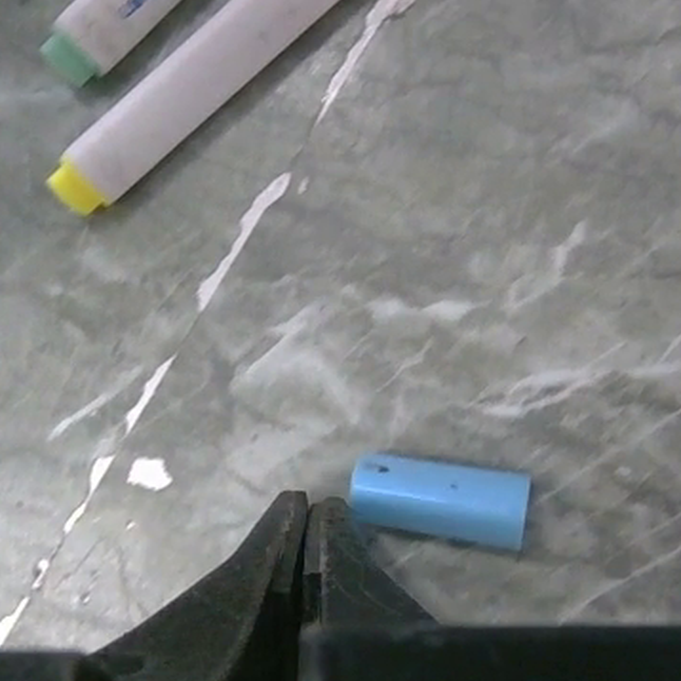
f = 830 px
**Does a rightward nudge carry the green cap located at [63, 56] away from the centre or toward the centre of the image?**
toward the centre

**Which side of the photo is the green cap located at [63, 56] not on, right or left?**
right

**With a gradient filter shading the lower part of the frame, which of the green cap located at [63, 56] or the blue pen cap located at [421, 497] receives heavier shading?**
the blue pen cap

